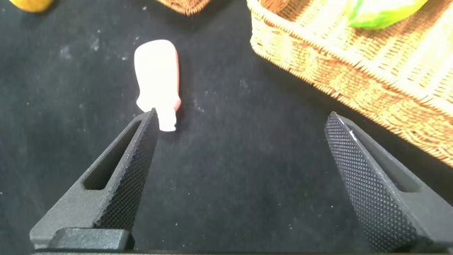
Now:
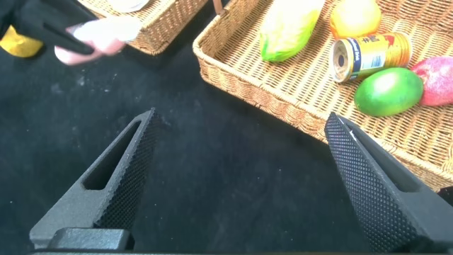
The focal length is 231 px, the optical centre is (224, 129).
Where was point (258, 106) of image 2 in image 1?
[336, 96]
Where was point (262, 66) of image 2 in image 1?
[345, 36]
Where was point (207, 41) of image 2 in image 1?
out of view
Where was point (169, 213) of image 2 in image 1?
[195, 241]
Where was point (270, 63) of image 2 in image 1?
[358, 32]
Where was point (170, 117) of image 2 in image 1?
[205, 101]
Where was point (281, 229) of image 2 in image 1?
out of view
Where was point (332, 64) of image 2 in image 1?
out of view
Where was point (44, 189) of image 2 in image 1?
[39, 182]
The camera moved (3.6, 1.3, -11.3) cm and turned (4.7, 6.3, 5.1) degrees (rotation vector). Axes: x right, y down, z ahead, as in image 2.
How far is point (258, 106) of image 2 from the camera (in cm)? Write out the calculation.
In image 1: (336, 96)
Lens distortion: small
With the camera's turn undone = (336, 96) rotated by (-4.7, -6.3, -5.1) degrees = (303, 108)
Disparity in x = 303 − 258 = 45 px
Pixels from centre = 303 − 224 = 79 px
Depth = (focal length × move right − pixels from centre × move ahead) ÷ disparity = (231 × 3.6 − 79 × (-11.3)) ÷ 45 = (831.6 − (-892.7)) ÷ 45 = 1724.3 ÷ 45 = 38.3 cm
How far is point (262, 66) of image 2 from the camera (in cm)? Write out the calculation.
In image 1: (345, 36)
Lens distortion: small
With the camera's turn undone = (345, 36) rotated by (-4.7, -6.3, -5.1) degrees = (304, 53)
Disparity in x = 304 − 262 = 42 px
Pixels from centre = 304 − 224 = 80 px
Depth = (focal length × move right − pixels from centre × move ahead) ÷ disparity = (231 × 3.6 − 80 × (-11.3)) ÷ 42 = (831.6 − (-904)) ÷ 42 = 1735.6 ÷ 42 = 41.3 cm
